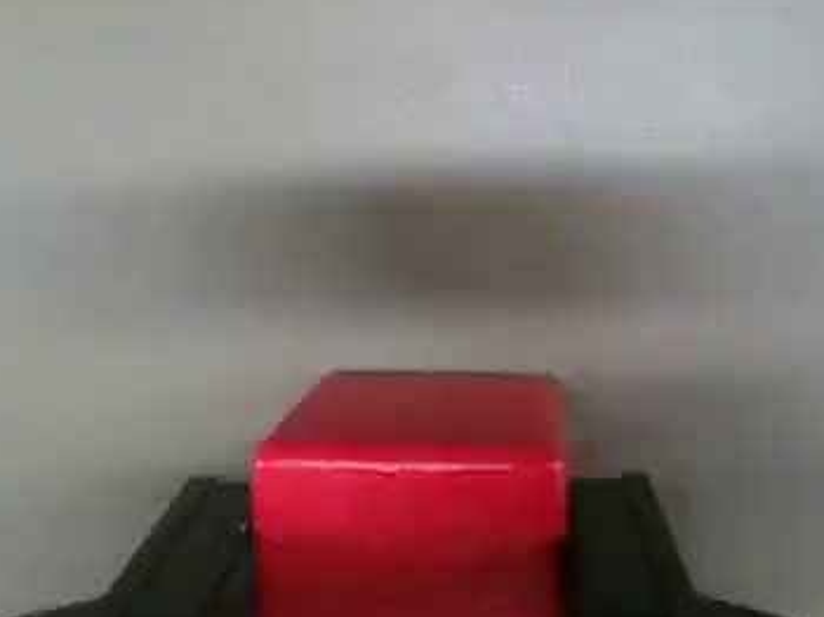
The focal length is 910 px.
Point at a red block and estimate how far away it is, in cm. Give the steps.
Pixel: (406, 486)
Edges: (260, 556), (557, 562)
Span in the image = sqrt((557 - 260)^2 + (562 - 556)^2) = 297 px
Physical span ≈ 4.1 cm
Distance from the camera = focal length * physical span / span in the image = 910 * 4.1 / 297 = 12.6 cm
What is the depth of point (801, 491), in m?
0.189
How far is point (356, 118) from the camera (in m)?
0.191
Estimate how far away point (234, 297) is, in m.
0.194
